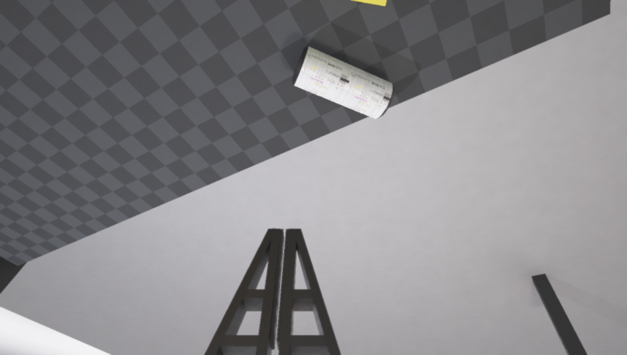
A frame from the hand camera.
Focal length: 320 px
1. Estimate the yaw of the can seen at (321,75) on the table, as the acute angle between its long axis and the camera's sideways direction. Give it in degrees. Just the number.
22
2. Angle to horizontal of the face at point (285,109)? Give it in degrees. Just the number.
0
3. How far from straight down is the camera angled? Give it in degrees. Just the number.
42
